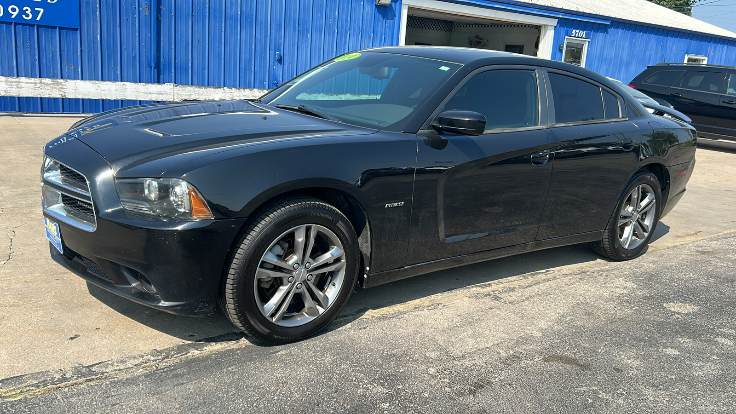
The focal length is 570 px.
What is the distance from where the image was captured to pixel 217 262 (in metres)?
2.76

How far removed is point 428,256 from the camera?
11.8 feet

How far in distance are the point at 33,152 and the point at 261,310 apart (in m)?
5.81

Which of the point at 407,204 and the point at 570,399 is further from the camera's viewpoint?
the point at 407,204

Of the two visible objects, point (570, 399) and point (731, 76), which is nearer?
point (570, 399)

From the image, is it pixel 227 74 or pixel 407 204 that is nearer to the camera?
pixel 407 204

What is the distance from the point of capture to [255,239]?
9.21 feet

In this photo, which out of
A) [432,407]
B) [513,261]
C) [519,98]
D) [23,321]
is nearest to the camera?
[432,407]

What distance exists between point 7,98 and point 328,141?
366 inches

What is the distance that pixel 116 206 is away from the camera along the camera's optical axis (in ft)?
8.91

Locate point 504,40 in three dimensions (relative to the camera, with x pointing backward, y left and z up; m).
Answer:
(-21.05, -5.01, 6.12)

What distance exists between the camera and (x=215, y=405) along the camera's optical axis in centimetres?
254

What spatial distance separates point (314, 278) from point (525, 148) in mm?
1729

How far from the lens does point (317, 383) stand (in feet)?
9.09

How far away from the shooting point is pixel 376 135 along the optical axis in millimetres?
3330

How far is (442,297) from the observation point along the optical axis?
13.0 feet

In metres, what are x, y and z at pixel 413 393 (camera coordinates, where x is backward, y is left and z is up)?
(-2.74, -0.22, -0.89)

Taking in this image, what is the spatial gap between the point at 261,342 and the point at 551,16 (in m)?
15.3

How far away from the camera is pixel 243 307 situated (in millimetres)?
2877

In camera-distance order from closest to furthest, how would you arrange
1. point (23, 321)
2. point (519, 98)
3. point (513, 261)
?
point (23, 321) < point (519, 98) < point (513, 261)

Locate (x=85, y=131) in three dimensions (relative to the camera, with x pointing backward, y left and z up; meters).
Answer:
(-3.31, 1.63, 0.43)

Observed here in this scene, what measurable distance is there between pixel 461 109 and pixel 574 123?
3.66ft

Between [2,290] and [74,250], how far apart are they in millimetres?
934
